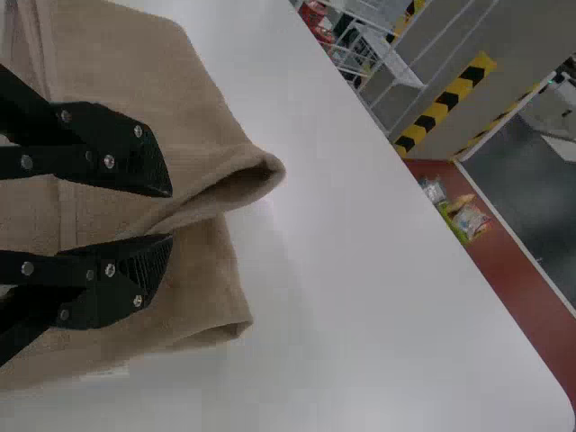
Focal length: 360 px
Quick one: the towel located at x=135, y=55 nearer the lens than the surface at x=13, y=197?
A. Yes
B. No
B. No
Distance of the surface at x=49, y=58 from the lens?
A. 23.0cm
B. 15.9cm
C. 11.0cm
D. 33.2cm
D. 33.2cm
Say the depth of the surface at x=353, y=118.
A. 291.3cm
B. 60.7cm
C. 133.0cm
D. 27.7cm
B. 60.7cm
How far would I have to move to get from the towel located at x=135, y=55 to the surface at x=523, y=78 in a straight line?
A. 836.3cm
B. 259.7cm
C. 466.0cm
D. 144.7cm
B. 259.7cm
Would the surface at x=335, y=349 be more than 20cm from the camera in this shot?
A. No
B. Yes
B. Yes
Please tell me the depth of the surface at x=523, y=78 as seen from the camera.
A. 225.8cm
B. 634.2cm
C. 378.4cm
A. 225.8cm
